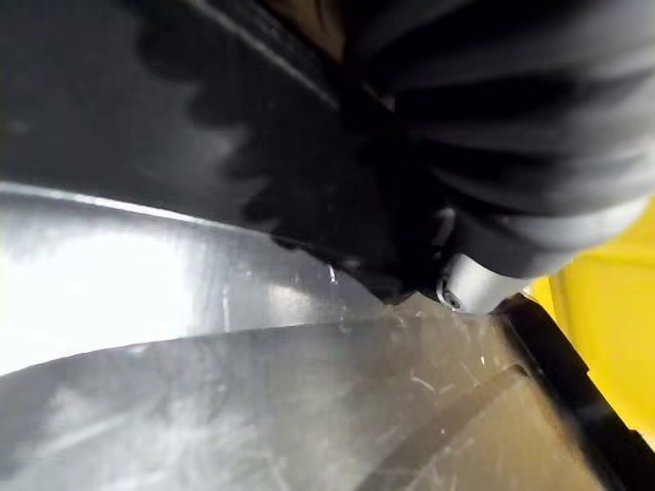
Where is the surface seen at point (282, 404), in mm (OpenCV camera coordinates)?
(-12, 33, 76)

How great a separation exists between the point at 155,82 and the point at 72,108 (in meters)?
0.017

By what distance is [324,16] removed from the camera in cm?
7.6

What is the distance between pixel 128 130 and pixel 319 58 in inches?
1.93

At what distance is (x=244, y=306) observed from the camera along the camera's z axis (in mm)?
80

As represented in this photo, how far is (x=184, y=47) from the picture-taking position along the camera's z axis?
0.230 feet

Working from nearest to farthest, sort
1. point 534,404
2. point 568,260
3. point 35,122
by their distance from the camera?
point 35,122
point 568,260
point 534,404

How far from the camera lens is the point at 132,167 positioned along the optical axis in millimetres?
71

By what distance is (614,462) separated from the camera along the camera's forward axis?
0.164 meters

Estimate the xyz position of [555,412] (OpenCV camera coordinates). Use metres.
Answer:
(0.112, 0.076, 0.163)

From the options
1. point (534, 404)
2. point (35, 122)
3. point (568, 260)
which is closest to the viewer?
point (35, 122)

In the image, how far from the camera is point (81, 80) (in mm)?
63

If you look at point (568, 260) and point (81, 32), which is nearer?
point (81, 32)

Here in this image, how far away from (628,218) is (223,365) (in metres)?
0.098

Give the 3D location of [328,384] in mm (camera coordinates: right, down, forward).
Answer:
(-2, 32, 86)

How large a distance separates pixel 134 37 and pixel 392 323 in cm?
10.3

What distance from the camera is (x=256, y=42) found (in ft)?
0.252

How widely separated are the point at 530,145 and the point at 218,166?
7.1 cm

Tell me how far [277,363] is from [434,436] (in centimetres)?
5.8

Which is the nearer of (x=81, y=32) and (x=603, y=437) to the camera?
(x=81, y=32)

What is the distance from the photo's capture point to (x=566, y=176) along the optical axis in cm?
6.7

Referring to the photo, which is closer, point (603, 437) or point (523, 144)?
point (523, 144)

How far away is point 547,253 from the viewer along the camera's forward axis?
0.083 meters
